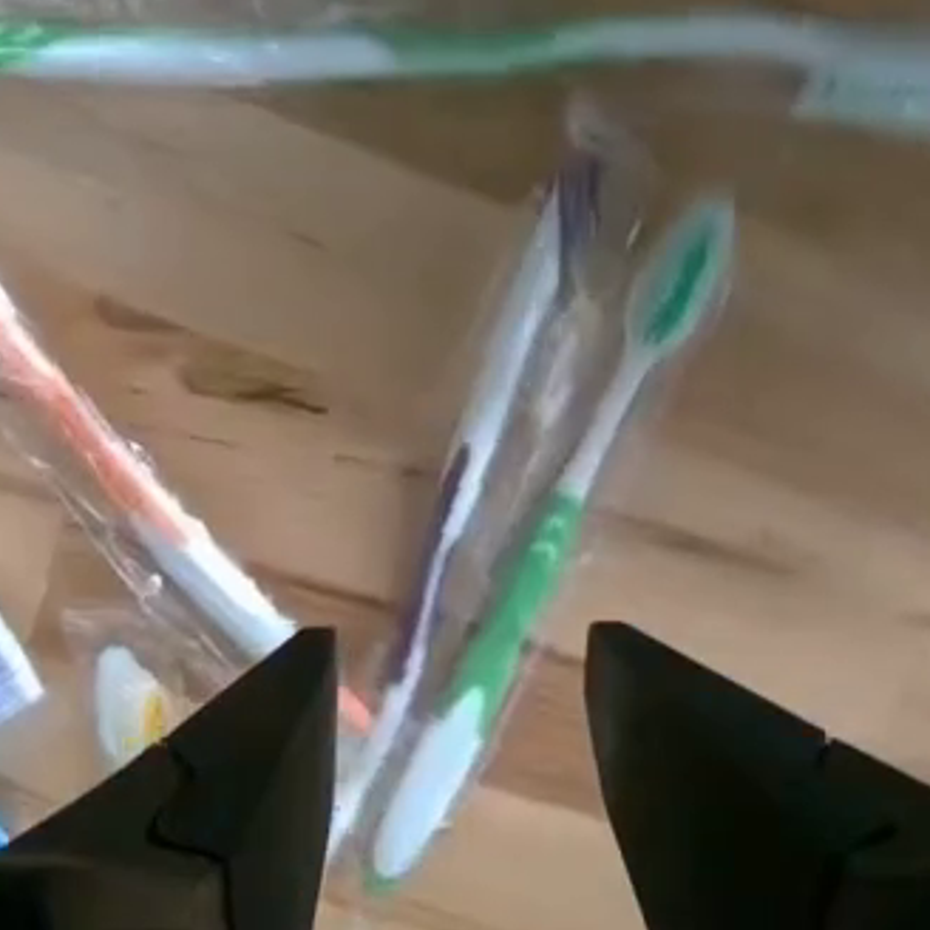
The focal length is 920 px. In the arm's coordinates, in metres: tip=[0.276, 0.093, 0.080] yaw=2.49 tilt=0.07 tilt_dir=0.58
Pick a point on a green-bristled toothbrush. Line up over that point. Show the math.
Green-bristled toothbrush: pixel (684, 282)
Spot straight below the gripper: (451, 403)
Offset right in the picture ≈ 0.046 m
Offset up in the picture ≈ 0.025 m
Picture right, in the arm's axes = (cos(yaw), sin(yaw)) = (cos(2.49), sin(2.49)) = (-0.795, 0.606)
Picture up, in the arm's axes = (-sin(yaw), cos(yaw)) = (-0.606, -0.795)
Move = offset right × picture right + offset up × picture up = 0.046 × (-0.795, 0.606) + 0.025 × (-0.606, -0.795) = (-0.052, 0.008) m
New position = tip + move = (0.276, 0.093) + (-0.052, 0.008) = (0.224, 0.101) m
Distance to move = √((-0.052)² + 0.008²) = 0.053 m
Lined up already (within 0.02 m)? 0.053 ≥ 0.02, so no
